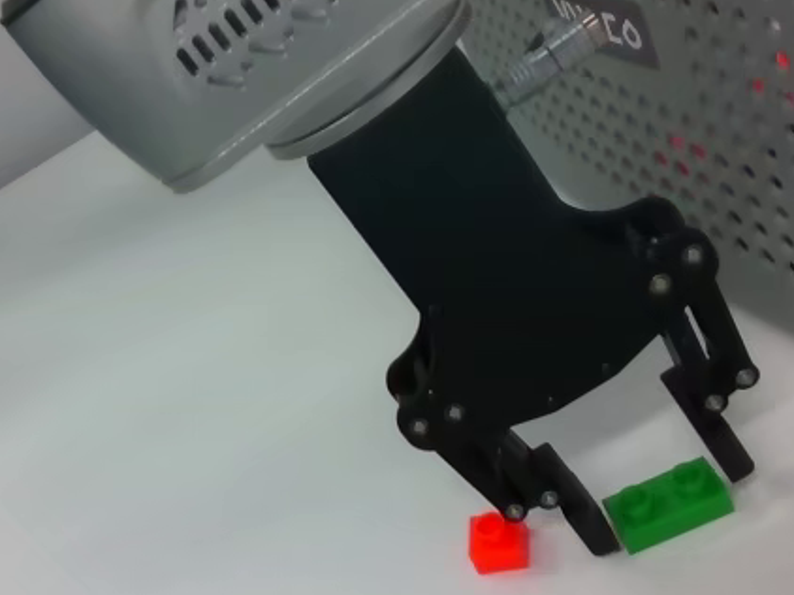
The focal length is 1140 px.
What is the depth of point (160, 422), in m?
0.475
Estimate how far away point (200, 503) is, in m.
0.427
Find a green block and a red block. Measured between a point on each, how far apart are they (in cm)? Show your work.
Green block: pixel (672, 501), depth ≈ 32.3 cm
Red block: pixel (499, 545), depth ≈ 33.7 cm
Gap in the image plane ≈ 4.8 cm
Depth gap = 33.7 - 32.3 = 1.4 cm
Distance = sqrt(gap in the image plane^2 + depth gap^2) = sqrt(4.8^2 + 1.4^2) = 5.0 cm
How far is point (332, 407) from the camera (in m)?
0.431
